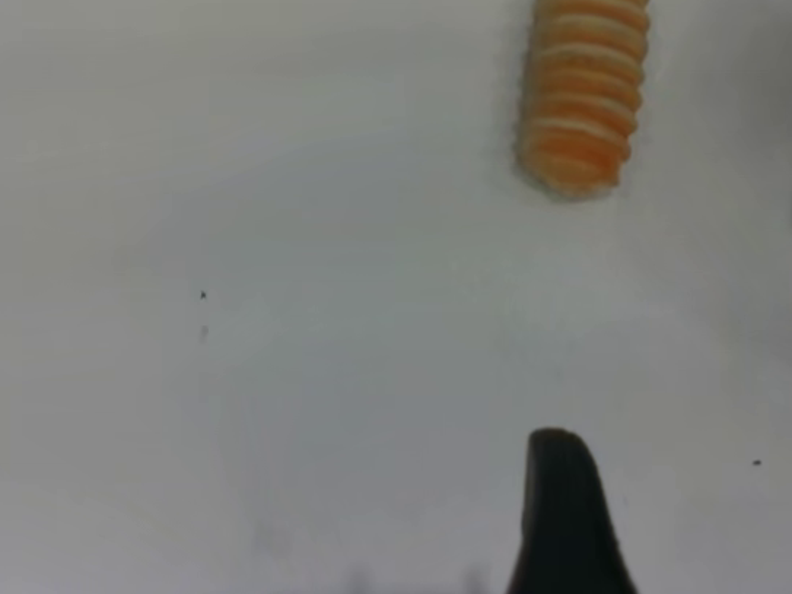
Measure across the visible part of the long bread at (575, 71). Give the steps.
Physical span ≈ 6.4 cm
Endpoints: (524, 65), (641, 81)
Apparent span = √((641 − 524)² + (81 − 65)²) = 118 px
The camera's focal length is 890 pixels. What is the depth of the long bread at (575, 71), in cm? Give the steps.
Distance from the camera = focal length × physical span ÷ apparent span = 890 × 6.4 ÷ 118 = 48.3 cm
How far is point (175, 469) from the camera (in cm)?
45.0
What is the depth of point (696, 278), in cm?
48.0
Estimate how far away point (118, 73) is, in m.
0.521
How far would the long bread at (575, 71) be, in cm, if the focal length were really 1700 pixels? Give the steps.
Distance from the camera = focal length × physical span ÷ apparent span = 1700 × 6.4 ÷ 118 = 92.2 cm
